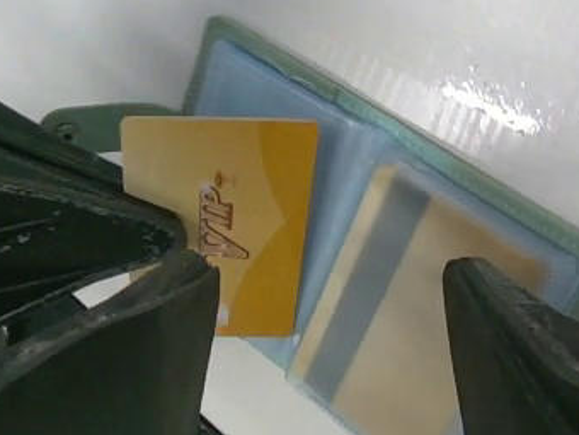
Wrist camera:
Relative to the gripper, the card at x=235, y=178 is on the left.
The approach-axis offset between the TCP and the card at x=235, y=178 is 0.041 m.
